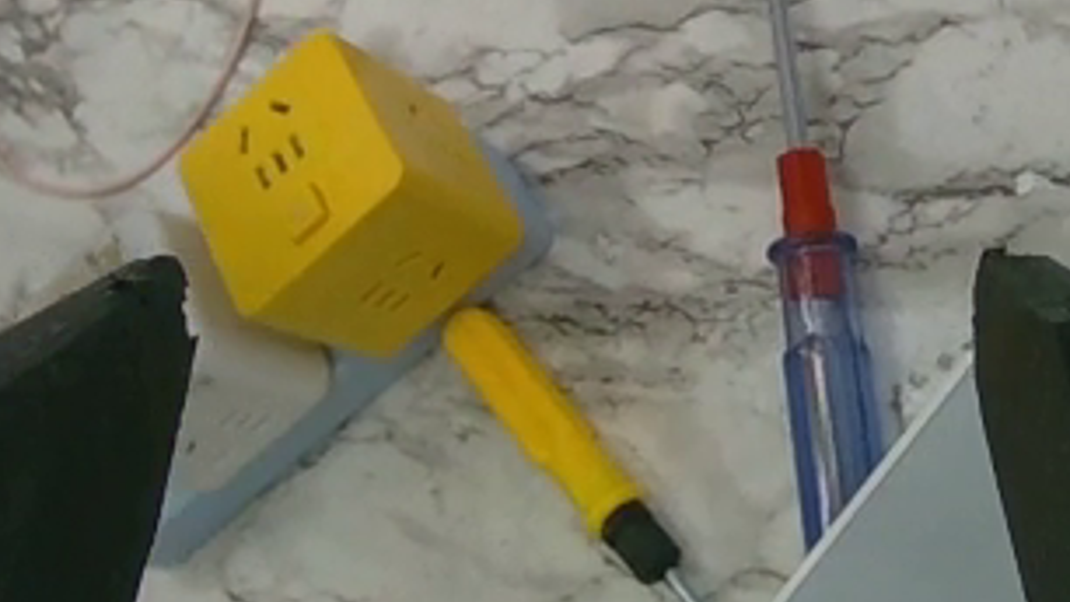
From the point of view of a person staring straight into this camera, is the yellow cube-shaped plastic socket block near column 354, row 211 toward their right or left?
right
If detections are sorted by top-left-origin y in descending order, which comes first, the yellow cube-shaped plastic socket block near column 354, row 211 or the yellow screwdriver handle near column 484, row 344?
the yellow screwdriver handle
